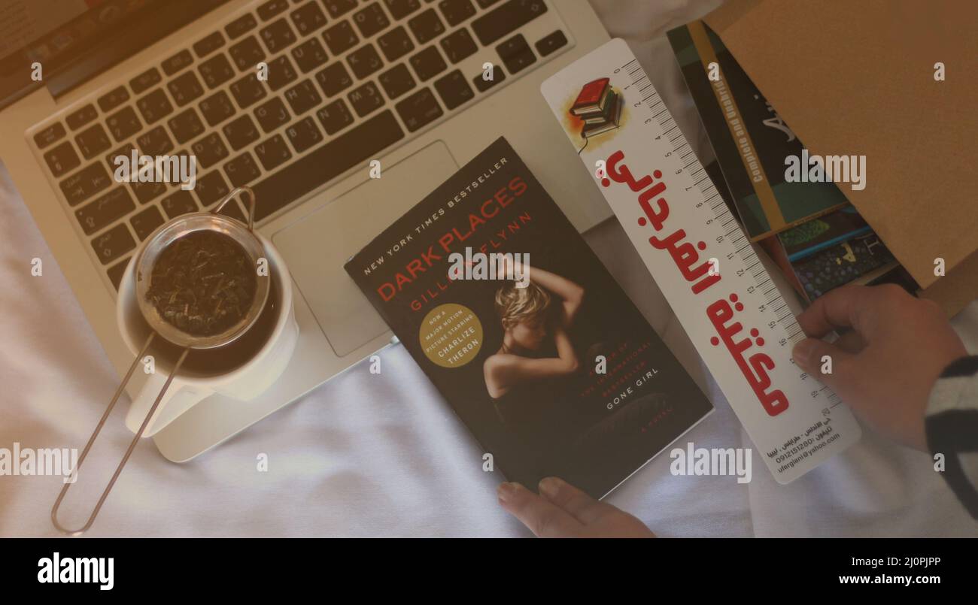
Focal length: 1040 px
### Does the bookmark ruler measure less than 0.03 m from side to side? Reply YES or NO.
NO

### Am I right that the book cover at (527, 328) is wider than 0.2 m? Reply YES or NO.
NO

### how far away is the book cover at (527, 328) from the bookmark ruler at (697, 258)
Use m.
0.095

